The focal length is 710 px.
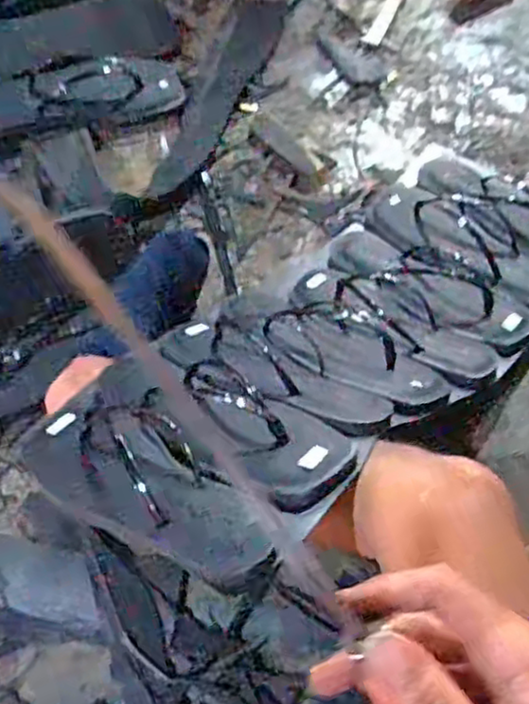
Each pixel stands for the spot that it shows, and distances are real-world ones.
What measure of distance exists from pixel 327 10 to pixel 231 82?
215 mm

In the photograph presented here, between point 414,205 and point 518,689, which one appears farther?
point 414,205

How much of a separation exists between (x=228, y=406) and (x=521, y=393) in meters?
0.33

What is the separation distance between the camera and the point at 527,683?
25.2 centimetres

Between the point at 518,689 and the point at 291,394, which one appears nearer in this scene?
the point at 518,689

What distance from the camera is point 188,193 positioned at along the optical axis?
922mm

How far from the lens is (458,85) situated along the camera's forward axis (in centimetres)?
101.5

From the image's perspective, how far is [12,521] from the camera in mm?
693

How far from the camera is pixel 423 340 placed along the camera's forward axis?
717mm

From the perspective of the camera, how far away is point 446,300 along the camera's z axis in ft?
2.52

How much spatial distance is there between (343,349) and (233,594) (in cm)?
25.3

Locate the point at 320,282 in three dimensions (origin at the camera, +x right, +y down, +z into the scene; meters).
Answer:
(0.064, -0.077, 0.806)

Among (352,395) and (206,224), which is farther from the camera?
(206,224)

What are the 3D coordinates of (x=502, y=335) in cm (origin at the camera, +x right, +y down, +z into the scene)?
(25.4, -1.7, 73.9)

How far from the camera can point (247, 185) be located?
935 mm

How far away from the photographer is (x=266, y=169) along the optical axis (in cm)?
95.0

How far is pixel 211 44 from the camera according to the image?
1.07m

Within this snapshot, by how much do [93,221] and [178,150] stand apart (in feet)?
0.67

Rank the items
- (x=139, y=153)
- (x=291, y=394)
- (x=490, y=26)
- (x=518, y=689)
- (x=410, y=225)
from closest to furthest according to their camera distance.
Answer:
(x=518, y=689) < (x=291, y=394) < (x=410, y=225) < (x=139, y=153) < (x=490, y=26)

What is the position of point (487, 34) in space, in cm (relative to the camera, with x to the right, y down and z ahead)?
(33.0, -46.4, 105.8)

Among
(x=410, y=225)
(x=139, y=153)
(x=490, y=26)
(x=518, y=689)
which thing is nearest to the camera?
(x=518, y=689)

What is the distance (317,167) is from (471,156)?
0.21 m

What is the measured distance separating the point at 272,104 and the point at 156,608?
2.260 ft
